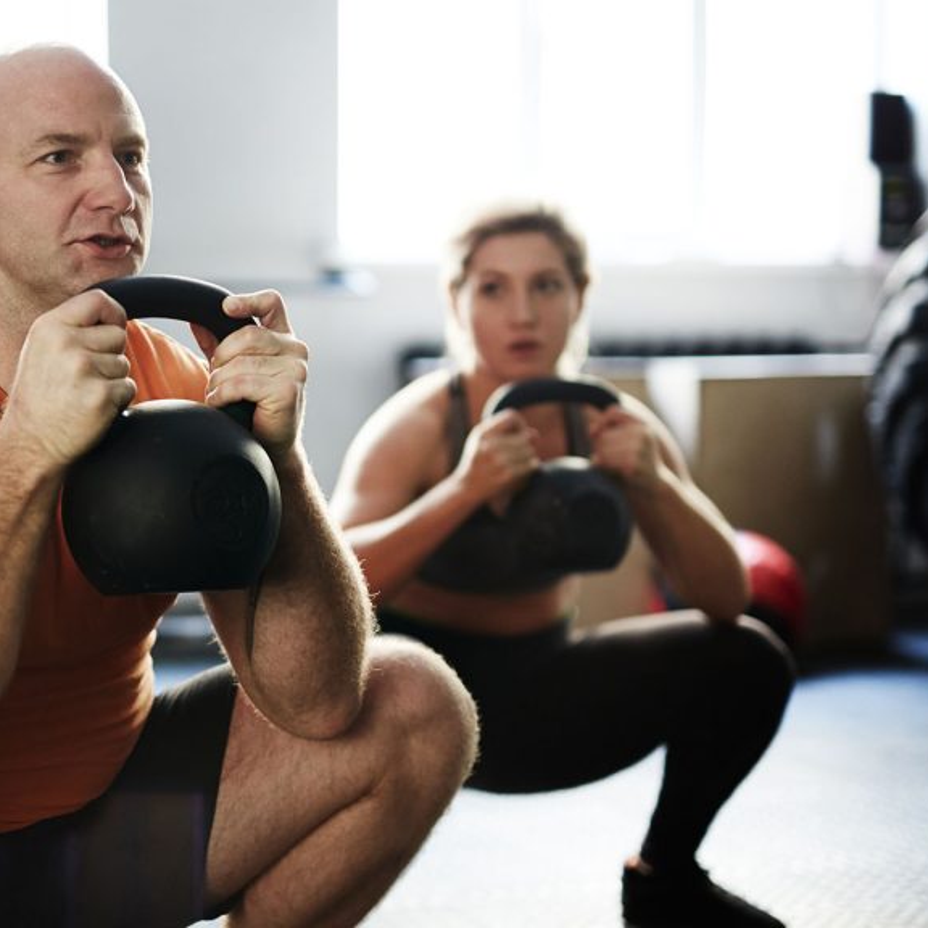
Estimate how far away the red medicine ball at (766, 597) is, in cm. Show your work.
Edges: (769, 537), (786, 643)
Real size ≈ 27.5 cm
Apparent size = √((786 − 769)² + (643 − 537)²) = 107 px
Focal length ≈ 1470 px
Distance from the camera = focal length × real size / apparent size = 1470 × 27.5 / 107 = 377.8 cm
